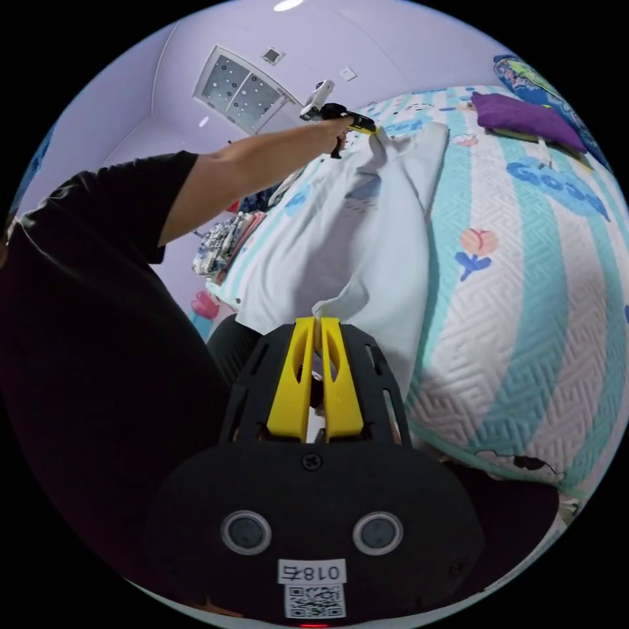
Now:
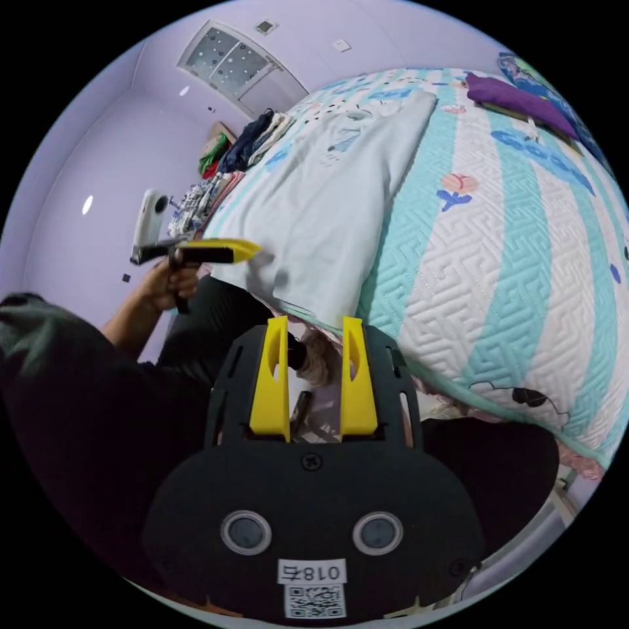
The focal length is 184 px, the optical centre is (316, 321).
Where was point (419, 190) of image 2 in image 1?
[438, 252]
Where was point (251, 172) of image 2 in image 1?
[271, 214]
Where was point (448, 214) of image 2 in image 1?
[467, 284]
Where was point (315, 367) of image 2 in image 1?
hidden
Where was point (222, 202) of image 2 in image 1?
[245, 243]
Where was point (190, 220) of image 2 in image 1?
[215, 260]
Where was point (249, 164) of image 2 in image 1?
[270, 205]
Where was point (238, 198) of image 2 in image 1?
[260, 242]
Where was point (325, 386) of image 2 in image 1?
hidden
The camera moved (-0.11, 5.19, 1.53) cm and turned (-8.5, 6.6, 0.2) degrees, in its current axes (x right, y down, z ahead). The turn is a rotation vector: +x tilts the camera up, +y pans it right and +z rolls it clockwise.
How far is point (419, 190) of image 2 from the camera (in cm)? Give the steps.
In image 1: (438, 252)
Lens distortion: too large to triangulate
Depth ≈ 18.0 cm
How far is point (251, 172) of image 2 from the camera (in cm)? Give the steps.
In image 1: (271, 214)
Lens distortion: too large to triangulate
Depth ≈ 57.1 cm
